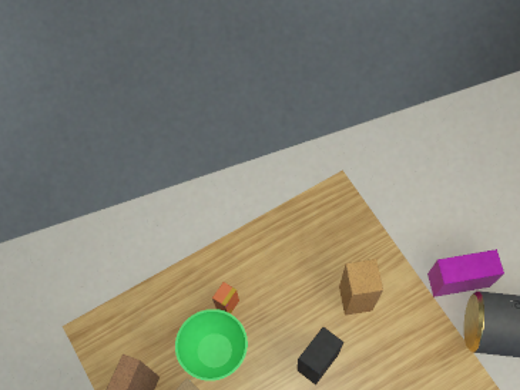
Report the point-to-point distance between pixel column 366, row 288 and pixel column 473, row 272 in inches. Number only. 5.7
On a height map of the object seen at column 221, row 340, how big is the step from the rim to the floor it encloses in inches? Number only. 1.5
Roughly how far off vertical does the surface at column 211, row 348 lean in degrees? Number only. 90
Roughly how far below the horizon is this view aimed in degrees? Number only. 65
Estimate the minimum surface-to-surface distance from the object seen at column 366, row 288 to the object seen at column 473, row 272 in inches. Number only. 3.2
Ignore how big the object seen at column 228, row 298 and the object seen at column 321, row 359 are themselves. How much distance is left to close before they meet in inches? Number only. 4.3
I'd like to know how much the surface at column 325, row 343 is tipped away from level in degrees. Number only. 0
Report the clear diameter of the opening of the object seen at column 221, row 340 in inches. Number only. 3.1
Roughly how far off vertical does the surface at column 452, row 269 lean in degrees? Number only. 90
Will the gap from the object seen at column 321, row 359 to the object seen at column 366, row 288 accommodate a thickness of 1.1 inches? Yes
